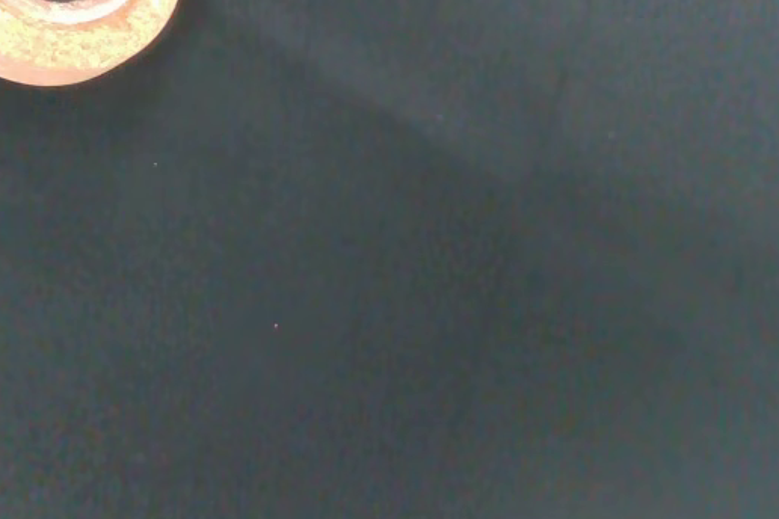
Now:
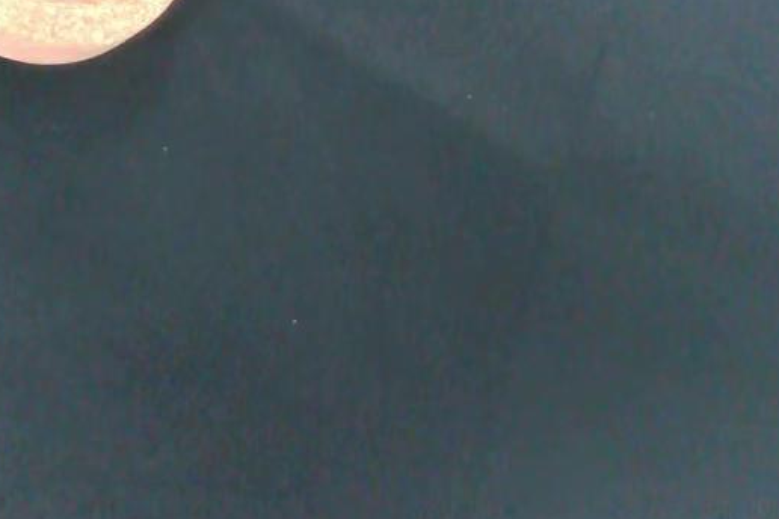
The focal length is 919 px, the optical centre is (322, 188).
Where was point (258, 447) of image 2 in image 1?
[241, 443]
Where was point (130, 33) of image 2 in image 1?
[124, 58]
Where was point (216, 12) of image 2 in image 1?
[203, 39]
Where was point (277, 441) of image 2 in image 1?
[258, 437]
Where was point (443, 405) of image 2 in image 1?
[415, 405]
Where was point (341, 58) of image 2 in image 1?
[320, 80]
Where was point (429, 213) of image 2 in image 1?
[402, 225]
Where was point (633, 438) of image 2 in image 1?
[596, 438]
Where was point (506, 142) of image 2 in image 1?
[474, 159]
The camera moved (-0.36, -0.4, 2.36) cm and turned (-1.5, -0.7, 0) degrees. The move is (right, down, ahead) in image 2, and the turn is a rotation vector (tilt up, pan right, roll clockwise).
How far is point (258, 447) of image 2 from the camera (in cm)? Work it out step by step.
Same point in image 1: (241, 443)
Lens distortion: small
Corrected for the turn = (241, 443) rotated by (1.5, 0.7, 0) degrees = (253, 417)
Disparity in y = 417 - 447 = -30 px
Pixels from centre = 417 - 188 = 229 px
Depth = (focal length · move down - pixels from centre · move ahead) / disparity = (919 · (-0.4) - 229 · 2.36) / (-30) = (-367.6 - 540.44) / (-30) = -908.04 / (-30) = 30.3 cm
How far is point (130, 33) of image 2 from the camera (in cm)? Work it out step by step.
Same point in image 1: (124, 58)
Lens distortion: small
Corrected for the turn = (124, 58) rotated by (1.5, 0.7, 0) degrees = (135, 34)
Disparity in x = 135 - 130 = 5 px, too small to triangulate
Depth ≈ 25.8 cm
